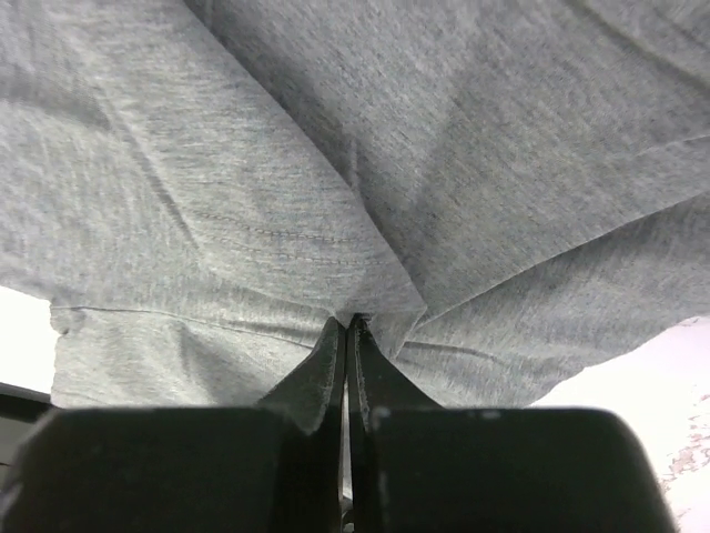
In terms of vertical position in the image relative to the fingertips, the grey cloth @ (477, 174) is further up.
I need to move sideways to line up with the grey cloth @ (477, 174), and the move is 4.0 cm to the right.
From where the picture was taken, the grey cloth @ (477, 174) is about 13.0 cm away.
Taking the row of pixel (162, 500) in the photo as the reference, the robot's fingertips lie above it.
